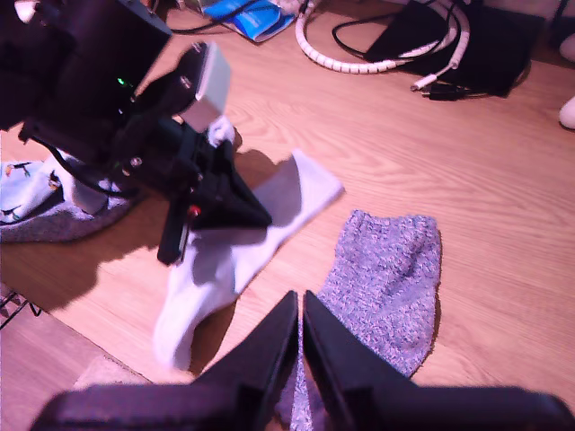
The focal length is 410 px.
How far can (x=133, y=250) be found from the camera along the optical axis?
38.7cm

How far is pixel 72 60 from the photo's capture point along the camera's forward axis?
24.6 cm

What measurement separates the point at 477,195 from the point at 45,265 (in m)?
0.414

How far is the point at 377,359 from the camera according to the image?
87mm

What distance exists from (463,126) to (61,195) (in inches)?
16.98

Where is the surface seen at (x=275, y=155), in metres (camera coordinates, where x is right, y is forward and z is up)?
(-0.020, 0.445, 0.068)

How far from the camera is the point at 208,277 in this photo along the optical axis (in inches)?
13.25

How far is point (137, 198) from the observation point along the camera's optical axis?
0.419m

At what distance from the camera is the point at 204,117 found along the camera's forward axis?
271mm

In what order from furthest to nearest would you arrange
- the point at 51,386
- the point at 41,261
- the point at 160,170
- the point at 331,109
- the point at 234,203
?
the point at 51,386 → the point at 331,109 → the point at 41,261 → the point at 234,203 → the point at 160,170

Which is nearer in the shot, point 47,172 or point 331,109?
point 47,172

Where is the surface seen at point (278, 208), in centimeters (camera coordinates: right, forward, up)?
(-1.4, 39.4, 0.9)

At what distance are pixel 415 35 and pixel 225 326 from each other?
1.435 ft

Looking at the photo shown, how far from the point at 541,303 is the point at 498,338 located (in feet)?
0.158

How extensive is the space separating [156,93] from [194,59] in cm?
3.5

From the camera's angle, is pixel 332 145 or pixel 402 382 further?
pixel 332 145

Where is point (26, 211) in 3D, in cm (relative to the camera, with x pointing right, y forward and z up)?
(-26.8, 41.0, 0.6)

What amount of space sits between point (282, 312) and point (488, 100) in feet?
1.474

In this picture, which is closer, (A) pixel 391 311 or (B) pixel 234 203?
(A) pixel 391 311

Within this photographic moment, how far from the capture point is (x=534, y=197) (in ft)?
1.245

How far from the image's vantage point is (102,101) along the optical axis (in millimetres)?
269

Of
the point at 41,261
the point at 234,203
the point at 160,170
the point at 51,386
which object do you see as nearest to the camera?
the point at 160,170

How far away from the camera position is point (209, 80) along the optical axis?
258 millimetres
